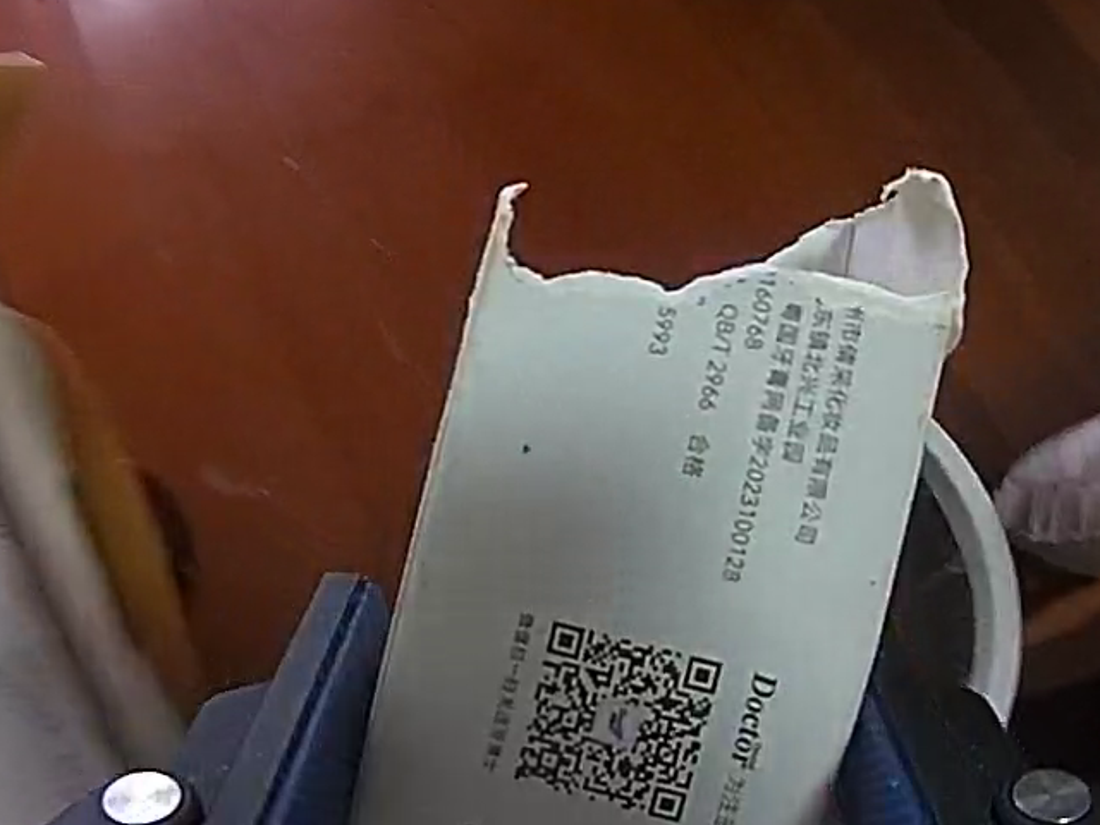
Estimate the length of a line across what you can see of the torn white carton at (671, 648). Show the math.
Physical size ≈ 4.6 cm
Edges: (400, 580), (864, 697)
Apparent size = √((864 − 400)² + (697 − 580)²) = 479 px
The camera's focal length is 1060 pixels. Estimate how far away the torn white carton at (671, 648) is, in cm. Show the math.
Depth = focal length × physical size / apparent size = 1060 × 4.6 / 479 = 10.2 cm
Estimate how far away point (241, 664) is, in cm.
62.4
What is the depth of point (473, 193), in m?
0.788
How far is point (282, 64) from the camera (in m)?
0.822
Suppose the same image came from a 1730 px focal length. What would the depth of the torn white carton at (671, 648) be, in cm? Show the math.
Depth = focal length × physical size / apparent size = 1730 × 4.6 / 479 = 16.6 cm
